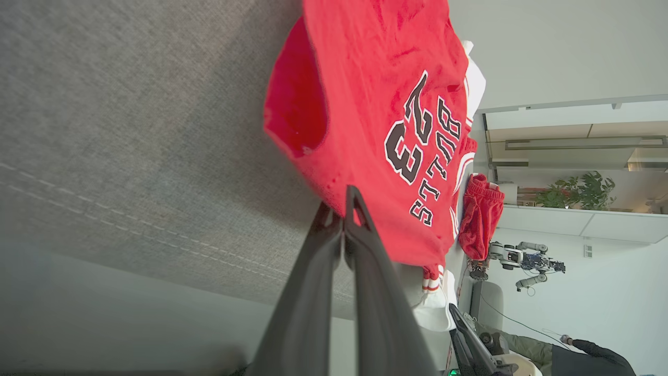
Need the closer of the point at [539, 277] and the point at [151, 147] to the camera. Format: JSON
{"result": "point at [151, 147]"}

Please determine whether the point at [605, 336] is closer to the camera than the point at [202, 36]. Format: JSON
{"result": false}

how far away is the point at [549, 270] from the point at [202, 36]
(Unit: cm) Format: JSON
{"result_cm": 332}

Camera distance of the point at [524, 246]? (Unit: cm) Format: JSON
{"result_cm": 256}

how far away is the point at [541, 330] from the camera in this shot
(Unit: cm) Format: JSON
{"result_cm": 253}

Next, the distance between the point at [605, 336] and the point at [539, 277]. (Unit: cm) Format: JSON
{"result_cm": 77}

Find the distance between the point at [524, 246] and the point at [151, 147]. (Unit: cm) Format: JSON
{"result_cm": 326}

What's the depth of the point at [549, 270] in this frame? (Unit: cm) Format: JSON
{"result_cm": 243}

